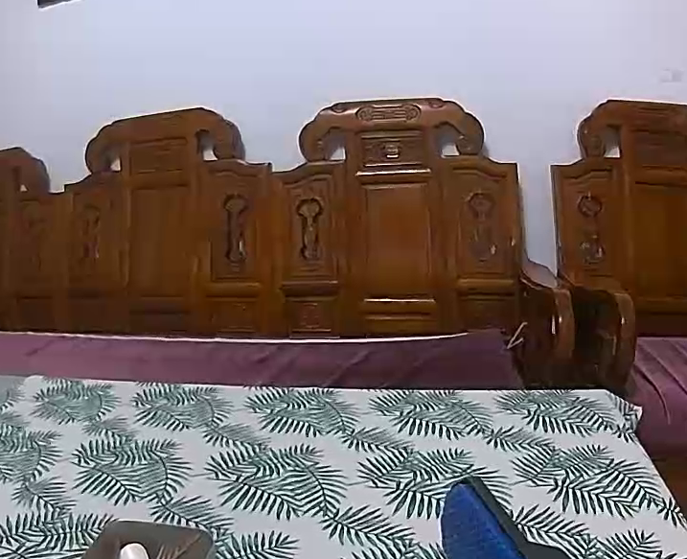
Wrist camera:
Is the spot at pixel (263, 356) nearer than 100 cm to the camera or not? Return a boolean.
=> False
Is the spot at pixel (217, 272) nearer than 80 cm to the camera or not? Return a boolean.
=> False
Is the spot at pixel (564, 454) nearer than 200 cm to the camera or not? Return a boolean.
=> True
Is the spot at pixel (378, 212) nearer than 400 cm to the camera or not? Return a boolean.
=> True
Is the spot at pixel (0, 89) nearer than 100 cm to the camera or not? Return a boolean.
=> False
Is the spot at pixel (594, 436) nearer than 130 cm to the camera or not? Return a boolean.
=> True
